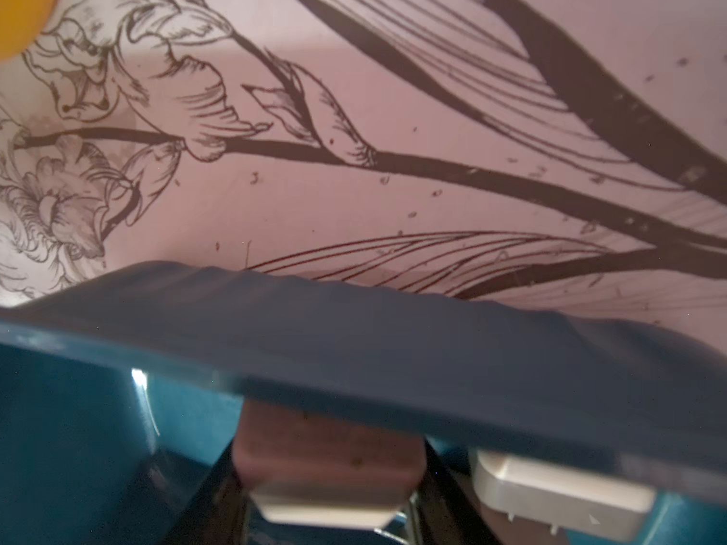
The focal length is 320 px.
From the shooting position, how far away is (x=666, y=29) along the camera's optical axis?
8.2 cm

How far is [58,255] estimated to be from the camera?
13.5 cm

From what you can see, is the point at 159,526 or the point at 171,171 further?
the point at 159,526

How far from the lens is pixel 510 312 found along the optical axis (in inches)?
4.15

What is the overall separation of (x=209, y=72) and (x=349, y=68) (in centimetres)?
4.6

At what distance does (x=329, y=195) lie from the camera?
0.349ft

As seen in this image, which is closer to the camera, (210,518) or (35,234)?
(210,518)

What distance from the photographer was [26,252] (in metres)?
0.14

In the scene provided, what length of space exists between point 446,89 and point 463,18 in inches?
0.61

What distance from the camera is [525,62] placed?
0.09 metres

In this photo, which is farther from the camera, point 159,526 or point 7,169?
point 159,526

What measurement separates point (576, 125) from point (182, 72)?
4.67 inches

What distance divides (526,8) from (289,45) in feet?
0.21

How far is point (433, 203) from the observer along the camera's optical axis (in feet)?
0.34

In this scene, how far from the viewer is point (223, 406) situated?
146mm

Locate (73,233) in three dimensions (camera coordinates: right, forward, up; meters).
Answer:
(-0.129, 0.129, 0.016)

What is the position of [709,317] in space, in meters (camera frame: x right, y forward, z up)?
(0.096, 0.102, -0.012)
